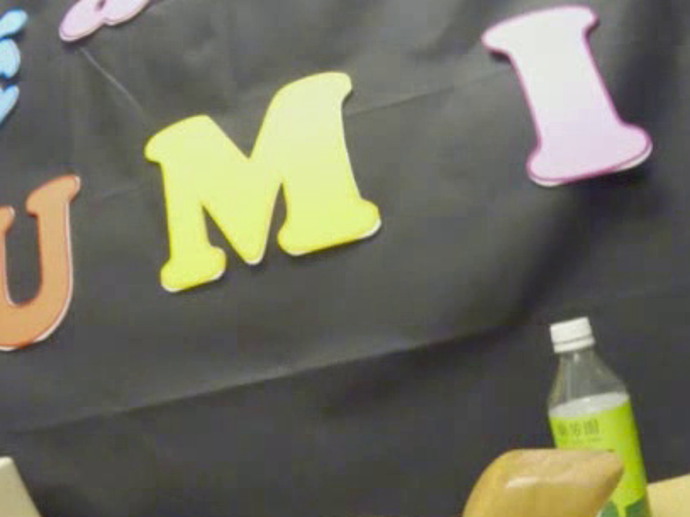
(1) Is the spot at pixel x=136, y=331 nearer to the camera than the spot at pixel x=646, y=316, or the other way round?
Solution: The spot at pixel x=646, y=316.
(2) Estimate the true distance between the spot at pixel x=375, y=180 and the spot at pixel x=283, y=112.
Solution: Around 19.5 cm.
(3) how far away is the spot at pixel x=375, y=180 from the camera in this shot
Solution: Around 72.9 cm.
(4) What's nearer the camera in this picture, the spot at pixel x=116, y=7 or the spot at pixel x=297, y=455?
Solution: The spot at pixel x=297, y=455.
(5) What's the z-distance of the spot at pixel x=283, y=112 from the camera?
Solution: Around 78.5 cm.
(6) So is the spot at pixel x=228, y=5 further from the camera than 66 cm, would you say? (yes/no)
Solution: Yes.
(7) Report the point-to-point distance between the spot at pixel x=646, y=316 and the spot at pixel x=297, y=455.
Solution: Around 51.0 cm.
